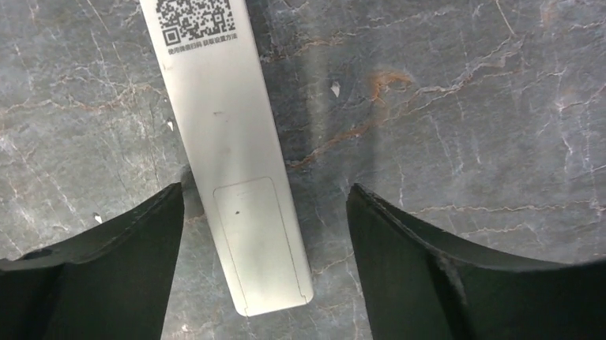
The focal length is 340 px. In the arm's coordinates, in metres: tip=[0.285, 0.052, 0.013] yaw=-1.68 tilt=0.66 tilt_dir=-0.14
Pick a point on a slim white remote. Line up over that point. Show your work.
Slim white remote: pixel (236, 158)
Where the gripper would land: (265, 190)
Error right in the picture: about -0.011 m
Error up in the picture: about 0.018 m
Picture right, in the arm's axes = (cos(yaw), sin(yaw)) = (cos(-1.68), sin(-1.68)) = (-0.109, -0.994)
Picture up, in the arm's axes = (-sin(yaw), cos(yaw)) = (0.994, -0.109)
Move = error right * picture right + error up * picture up = -0.011 * (-0.109, -0.994) + 0.018 * (0.994, -0.109) = (0.019, 0.009) m
New position = tip + move = (0.285, 0.052) + (0.019, 0.009) = (0.304, 0.061) m
Distance to move = sqrt(0.019^2 + 0.009^2) = 0.021 m
Lined up to begin with (within 0.02 m)? 0.021 >= 0.02, so no
